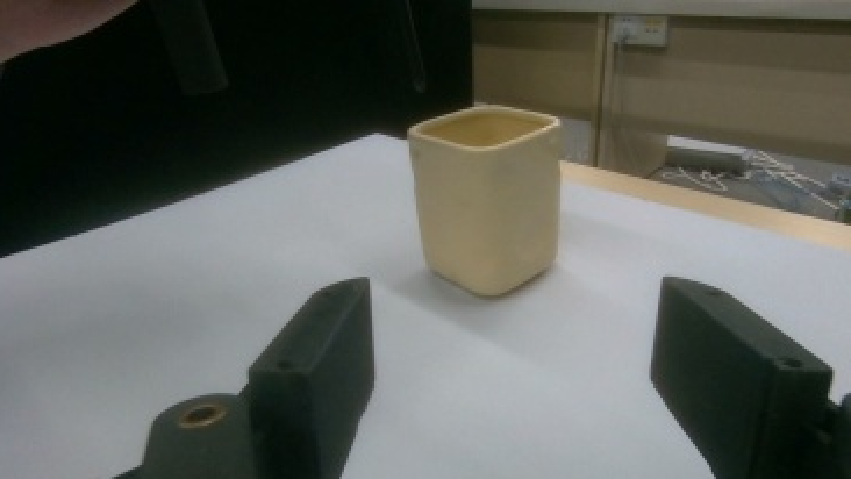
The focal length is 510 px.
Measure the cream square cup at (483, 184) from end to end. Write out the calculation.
Real span ≈ 13.5 cm
Edge pixels: (483, 108), (483, 294)
Apparent span = 294 - 108 = 186 px
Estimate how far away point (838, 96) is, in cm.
131.8
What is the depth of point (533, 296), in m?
0.35
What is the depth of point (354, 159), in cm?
61.2
